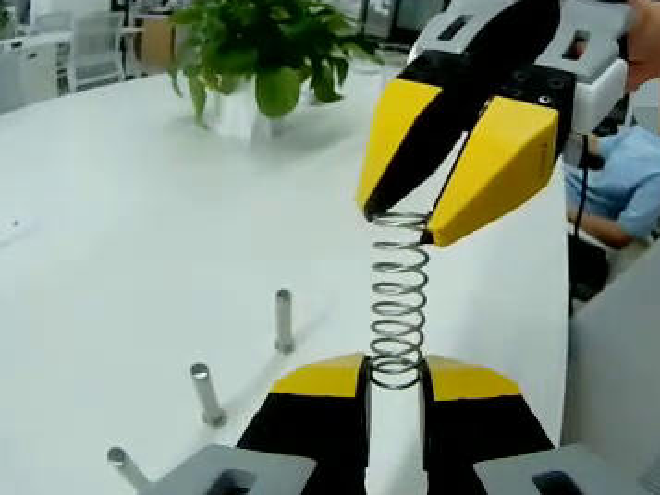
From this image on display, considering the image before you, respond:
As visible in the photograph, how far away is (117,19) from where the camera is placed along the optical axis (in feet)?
7.708

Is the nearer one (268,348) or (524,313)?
(268,348)

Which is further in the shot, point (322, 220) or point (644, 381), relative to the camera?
point (322, 220)

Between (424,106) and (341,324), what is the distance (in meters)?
0.258

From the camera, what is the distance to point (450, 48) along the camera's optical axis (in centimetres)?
12.5

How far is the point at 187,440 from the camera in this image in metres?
0.232

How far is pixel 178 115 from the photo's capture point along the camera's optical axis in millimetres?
774

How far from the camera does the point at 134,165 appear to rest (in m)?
0.555

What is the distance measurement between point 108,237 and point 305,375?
15.42 inches

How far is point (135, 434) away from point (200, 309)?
137 millimetres

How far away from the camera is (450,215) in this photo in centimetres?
9.5

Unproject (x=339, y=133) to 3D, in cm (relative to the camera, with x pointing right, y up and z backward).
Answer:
(1.6, 22.9, -77.0)

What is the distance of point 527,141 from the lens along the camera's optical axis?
0.307ft

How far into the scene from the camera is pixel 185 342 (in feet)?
0.999

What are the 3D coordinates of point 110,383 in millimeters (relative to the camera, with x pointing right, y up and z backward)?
(-171, -109, -255)

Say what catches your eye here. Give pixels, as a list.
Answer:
- spring [398, 294]

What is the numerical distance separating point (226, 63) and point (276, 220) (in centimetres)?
28.6

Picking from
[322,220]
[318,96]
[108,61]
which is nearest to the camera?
[322,220]
